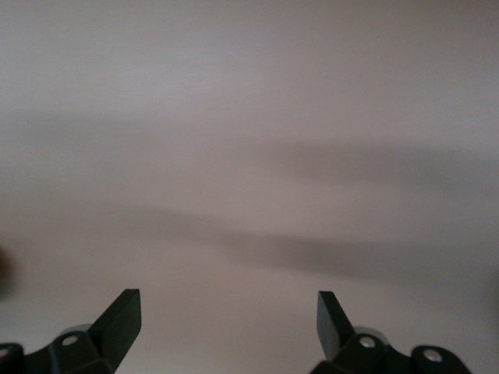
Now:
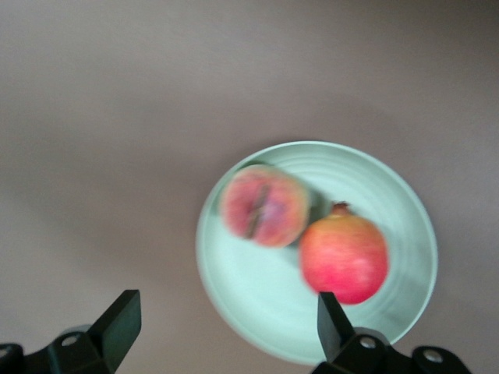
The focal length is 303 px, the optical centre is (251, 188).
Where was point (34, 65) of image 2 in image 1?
[196, 195]
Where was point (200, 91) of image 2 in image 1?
[472, 164]
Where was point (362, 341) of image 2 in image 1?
on the gripper
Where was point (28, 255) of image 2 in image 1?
out of view
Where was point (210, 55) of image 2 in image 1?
[479, 116]
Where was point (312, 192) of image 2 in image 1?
out of view
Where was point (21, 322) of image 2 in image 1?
out of view
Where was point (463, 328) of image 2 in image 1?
out of view
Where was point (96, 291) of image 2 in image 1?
out of view
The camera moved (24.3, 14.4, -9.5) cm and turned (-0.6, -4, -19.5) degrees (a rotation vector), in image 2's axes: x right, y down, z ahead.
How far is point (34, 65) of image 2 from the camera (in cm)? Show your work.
Match in image 1: (196, 195)
Lens distortion: small
With the camera's turn undone = (196, 195) rotated by (0.6, 4, 19.5) degrees = (219, 177)
Disparity in x = 219 − 34 = 185 px
Pixels from centre = 219 − 251 = -32 px
Depth = (focal length × move right − pixels from centre × move ahead) ÷ disparity = (303 × 24.3 − (-32) × (-9.5)) ÷ 185 = (7362.9 − 304) ÷ 185 = 7058.9 ÷ 185 = 38.2 cm
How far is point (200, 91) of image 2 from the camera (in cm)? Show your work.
Match in image 1: (472, 164)
Lens distortion: small
With the camera's turn undone = (472, 164) rotated by (0.6, 4, 19.5) degrees = (501, 242)
Disparity in x = 501 − 200 = 301 px
Pixels from centre = 501 − 251 = 250 px
Depth = (focal length × move right − pixels from centre × move ahead) ÷ disparity = (303 × 24.3 − 250 × (-9.5)) ÷ 301 = (7362.9 − (-2375)) ÷ 301 = 9737.9 ÷ 301 = 32.4 cm
